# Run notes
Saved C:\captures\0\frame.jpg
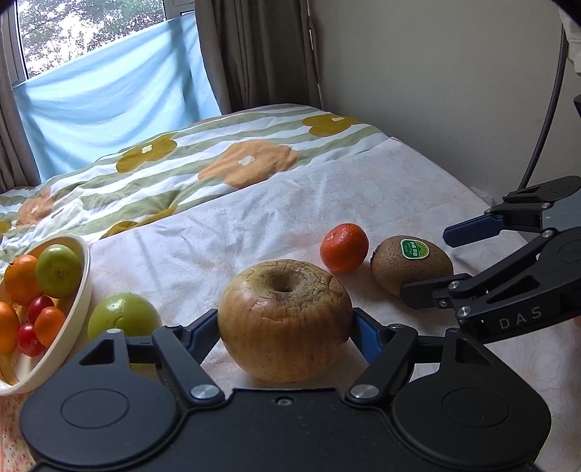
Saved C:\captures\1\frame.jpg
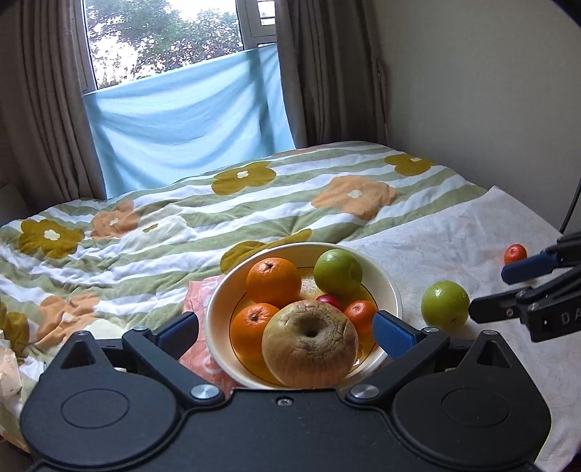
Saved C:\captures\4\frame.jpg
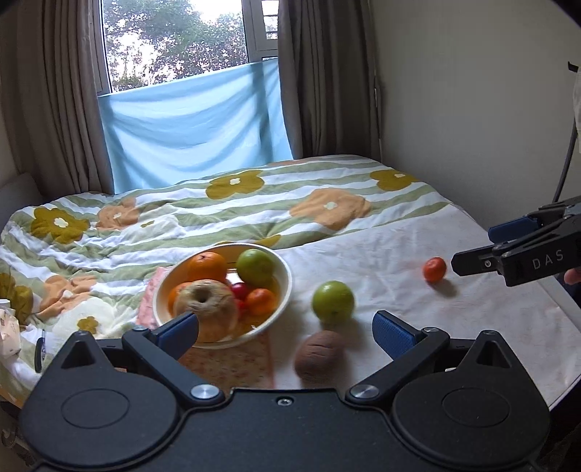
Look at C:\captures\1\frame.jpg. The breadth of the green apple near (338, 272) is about 5.4cm.
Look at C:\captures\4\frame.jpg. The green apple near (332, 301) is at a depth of 30.9cm.
